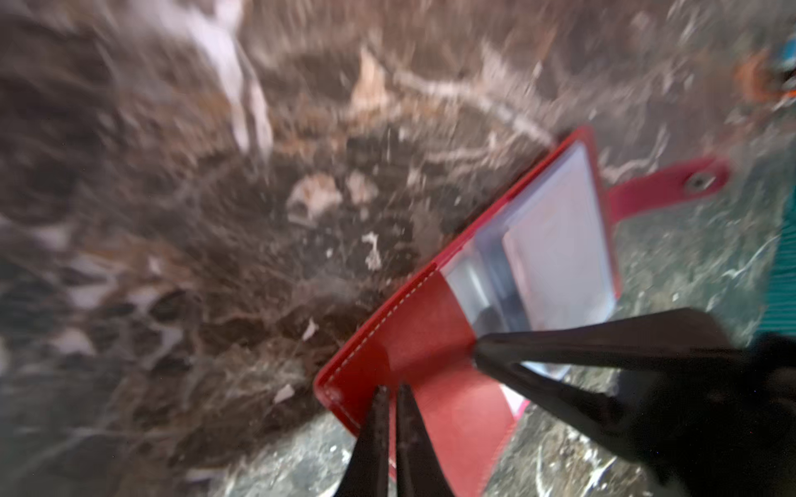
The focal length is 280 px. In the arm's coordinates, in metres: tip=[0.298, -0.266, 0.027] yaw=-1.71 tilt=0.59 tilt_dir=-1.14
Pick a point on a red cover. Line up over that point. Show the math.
Red cover: at (413, 344)
Going straight down, the gripper lands at: (376, 379)
Gap right in the picture ≈ 0.014 m
Gap up in the picture ≈ 0.011 m
Picture right, in the arm's axes = (cos(yaw), sin(yaw)) = (cos(-1.71), sin(-1.71)) = (-0.139, -0.990)
Picture up, in the arm's axes = (-sin(yaw), cos(yaw)) = (0.990, -0.139)
Move = gap right · picture right + gap up · picture up = 0.014 · (-0.139, -0.990) + 0.011 · (0.990, -0.139) = (0.009, -0.015) m
New position = tip + move = (0.298, -0.266) + (0.009, -0.015) = (0.307, -0.281) m
Distance to move = √(0.009² + (-0.015)²) = 0.017 m
Already lined up (within 0.02 m)? 0.017 < 0.02, so yes
